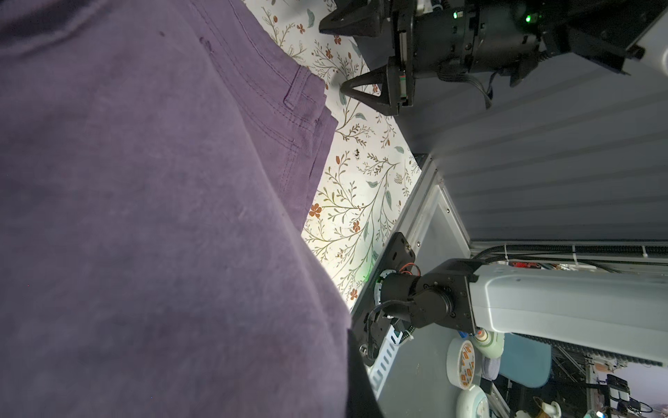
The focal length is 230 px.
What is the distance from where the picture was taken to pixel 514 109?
0.394 meters

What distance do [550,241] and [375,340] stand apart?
0.466 m

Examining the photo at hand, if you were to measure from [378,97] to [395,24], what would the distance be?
3.17 inches

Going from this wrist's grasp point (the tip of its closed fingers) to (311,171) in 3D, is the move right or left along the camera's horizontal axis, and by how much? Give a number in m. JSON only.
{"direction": "left", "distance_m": 0.030}

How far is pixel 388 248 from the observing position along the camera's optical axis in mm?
402

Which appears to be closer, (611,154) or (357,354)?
(357,354)

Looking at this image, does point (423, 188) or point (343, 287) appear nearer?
point (343, 287)

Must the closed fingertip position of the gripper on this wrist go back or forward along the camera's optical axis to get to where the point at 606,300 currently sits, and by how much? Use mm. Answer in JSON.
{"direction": "forward", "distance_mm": 100}

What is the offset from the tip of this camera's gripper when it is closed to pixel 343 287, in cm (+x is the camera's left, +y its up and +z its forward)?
(-1.4, -5.2, 23.8)

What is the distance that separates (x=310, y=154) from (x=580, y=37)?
260 millimetres

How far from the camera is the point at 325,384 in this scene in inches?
2.64

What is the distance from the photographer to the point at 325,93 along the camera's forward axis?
13.33 inches

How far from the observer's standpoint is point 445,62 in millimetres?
241

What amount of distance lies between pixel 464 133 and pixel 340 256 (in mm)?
348

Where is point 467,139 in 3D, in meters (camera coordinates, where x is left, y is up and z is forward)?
(-0.268, 0.130, 0.471)

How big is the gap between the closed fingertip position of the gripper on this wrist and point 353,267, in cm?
25.7

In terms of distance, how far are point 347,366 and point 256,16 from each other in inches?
13.56

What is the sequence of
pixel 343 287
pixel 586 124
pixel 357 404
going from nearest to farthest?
1. pixel 357 404
2. pixel 343 287
3. pixel 586 124

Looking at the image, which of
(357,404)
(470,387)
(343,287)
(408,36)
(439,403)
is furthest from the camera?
(470,387)

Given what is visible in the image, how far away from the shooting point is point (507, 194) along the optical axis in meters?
0.502

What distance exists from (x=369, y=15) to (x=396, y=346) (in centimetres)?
42.8

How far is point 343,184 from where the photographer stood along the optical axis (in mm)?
348

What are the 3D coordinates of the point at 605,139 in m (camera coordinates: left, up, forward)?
(-0.415, 0.100, 0.358)

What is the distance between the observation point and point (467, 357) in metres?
0.512

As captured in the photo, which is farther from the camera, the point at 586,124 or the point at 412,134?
the point at 412,134

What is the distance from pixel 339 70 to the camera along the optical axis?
1.187 ft

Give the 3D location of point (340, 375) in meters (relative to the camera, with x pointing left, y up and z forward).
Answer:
(-0.002, -0.046, 0.069)
